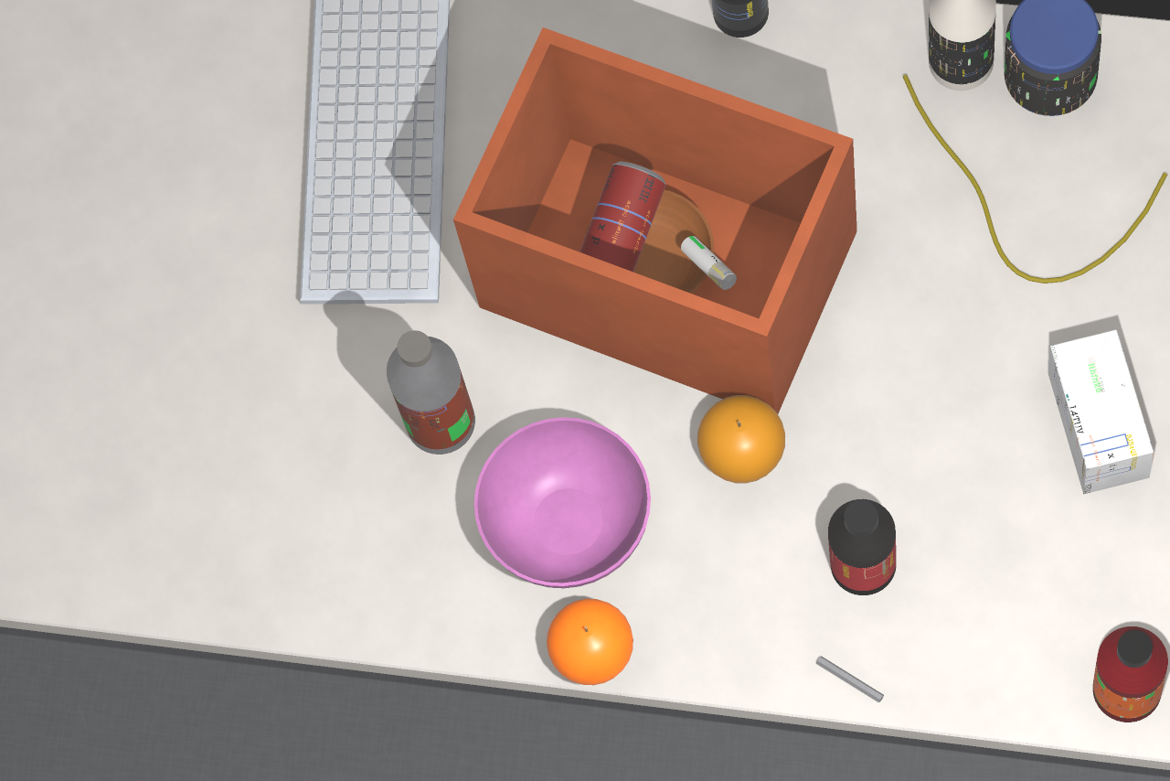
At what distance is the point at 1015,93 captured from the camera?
12.073ft

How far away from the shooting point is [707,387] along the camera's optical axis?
361.3 centimetres

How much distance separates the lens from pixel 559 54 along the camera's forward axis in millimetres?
3533

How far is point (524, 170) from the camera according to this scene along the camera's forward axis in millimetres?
3597

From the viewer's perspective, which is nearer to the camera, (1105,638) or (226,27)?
(1105,638)

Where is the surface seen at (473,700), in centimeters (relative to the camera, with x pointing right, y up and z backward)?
(-11.8, -32.9, -417.6)

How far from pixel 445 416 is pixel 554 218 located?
0.855ft

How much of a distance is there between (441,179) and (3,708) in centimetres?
88.7

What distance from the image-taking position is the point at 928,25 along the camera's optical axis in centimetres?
373.6

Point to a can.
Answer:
(623,215)

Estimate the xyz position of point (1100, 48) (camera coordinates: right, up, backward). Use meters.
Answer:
(0.488, 0.323, -3.713)

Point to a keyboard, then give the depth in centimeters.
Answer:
[376, 152], 372.0 centimeters

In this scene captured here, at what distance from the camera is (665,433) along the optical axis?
142.52 inches

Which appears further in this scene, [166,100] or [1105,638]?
[166,100]

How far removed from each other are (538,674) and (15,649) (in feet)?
2.928

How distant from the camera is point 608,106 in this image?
3603mm

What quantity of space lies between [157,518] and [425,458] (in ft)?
0.834

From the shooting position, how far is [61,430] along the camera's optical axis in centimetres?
367.0
